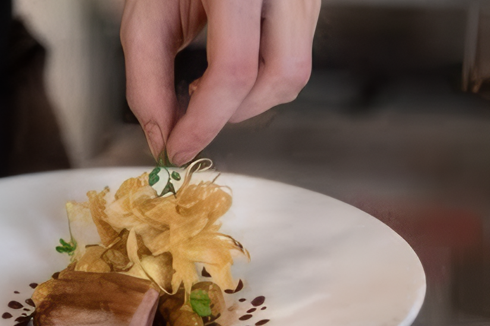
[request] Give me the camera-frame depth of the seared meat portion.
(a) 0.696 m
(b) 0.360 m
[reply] b
